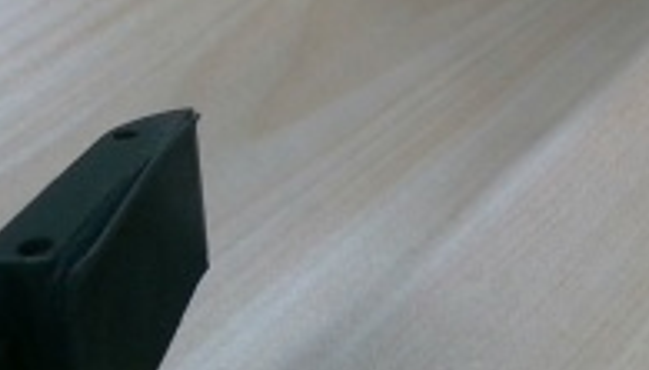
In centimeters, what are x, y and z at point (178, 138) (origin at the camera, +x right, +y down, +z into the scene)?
(-1.8, -0.6, 9.2)

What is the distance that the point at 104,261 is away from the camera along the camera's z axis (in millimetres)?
75

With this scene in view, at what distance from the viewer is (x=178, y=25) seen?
19.0cm

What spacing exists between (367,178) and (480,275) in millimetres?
34

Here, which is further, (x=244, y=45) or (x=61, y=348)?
(x=244, y=45)

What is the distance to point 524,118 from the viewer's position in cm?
17.6

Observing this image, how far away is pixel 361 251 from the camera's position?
16.0cm

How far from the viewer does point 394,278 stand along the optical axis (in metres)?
0.157

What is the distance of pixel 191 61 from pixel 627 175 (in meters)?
0.111

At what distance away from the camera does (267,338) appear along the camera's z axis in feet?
0.497

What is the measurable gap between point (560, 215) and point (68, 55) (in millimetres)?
126

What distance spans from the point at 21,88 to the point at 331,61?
0.074m

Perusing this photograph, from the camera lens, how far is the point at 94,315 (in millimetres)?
73

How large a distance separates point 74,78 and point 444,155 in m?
0.092

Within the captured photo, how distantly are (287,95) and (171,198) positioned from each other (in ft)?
0.305

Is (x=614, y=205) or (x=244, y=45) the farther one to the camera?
(x=244, y=45)

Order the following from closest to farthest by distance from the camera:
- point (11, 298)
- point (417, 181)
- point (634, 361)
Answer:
point (11, 298) < point (634, 361) < point (417, 181)

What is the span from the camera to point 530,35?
0.617 feet

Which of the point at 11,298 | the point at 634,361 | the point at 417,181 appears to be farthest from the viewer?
the point at 417,181

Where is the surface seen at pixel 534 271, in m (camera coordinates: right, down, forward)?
(0.046, 0.019, 0.157)

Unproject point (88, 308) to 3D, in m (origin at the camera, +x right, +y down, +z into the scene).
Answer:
(-0.022, 0.011, 0.072)

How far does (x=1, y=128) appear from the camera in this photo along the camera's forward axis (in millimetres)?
175
